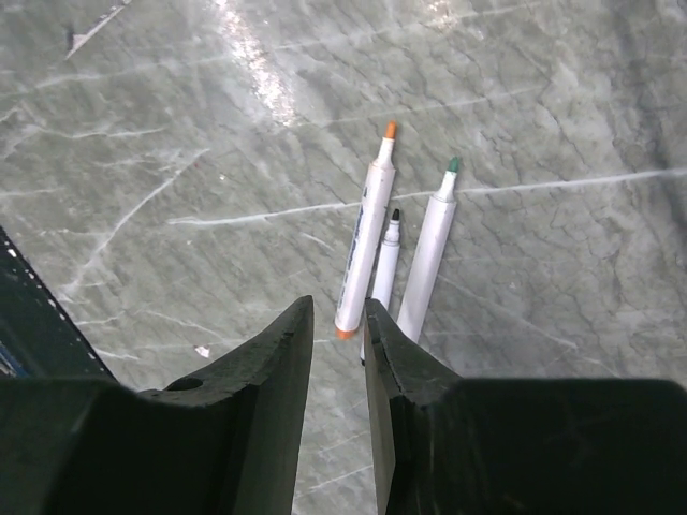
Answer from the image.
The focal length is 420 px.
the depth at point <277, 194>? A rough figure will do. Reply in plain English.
The range from the camera to point <277, 194> is 22 centimetres.
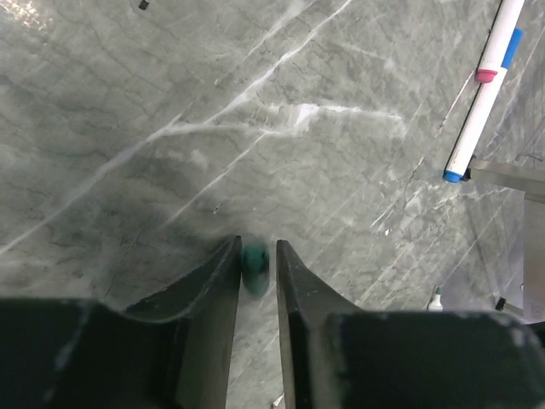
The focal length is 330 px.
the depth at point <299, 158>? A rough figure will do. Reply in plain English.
The range from the camera to point <299, 158> is 16 centimetres.
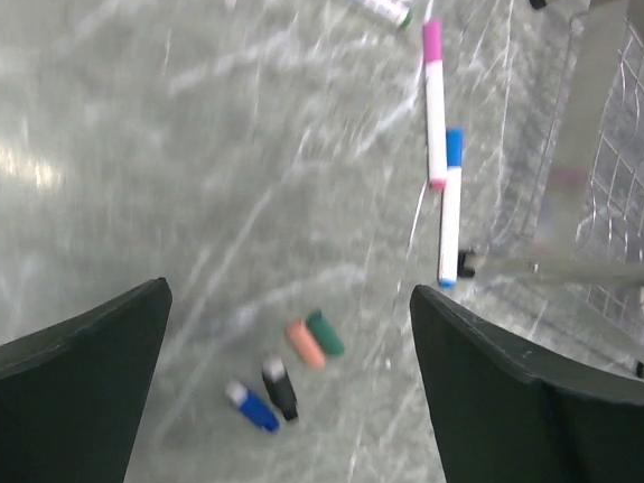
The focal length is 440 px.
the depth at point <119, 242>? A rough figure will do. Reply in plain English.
The range from the camera to point <119, 242> is 21 centimetres.
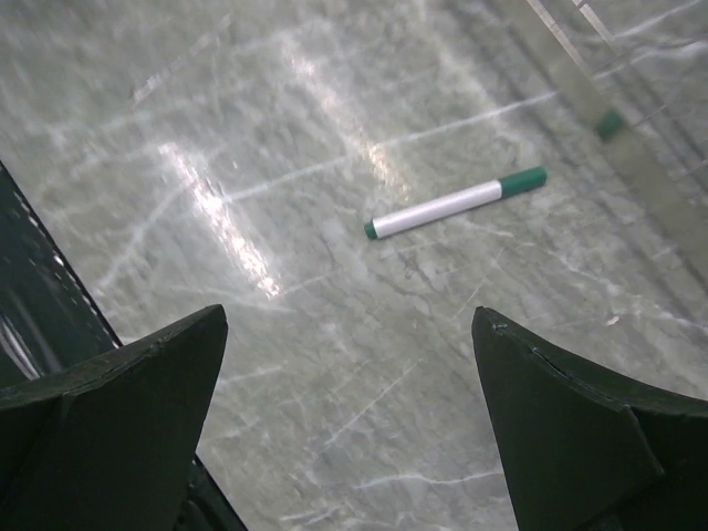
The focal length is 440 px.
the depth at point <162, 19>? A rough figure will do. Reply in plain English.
The range from the camera to point <162, 19> is 33 centimetres.
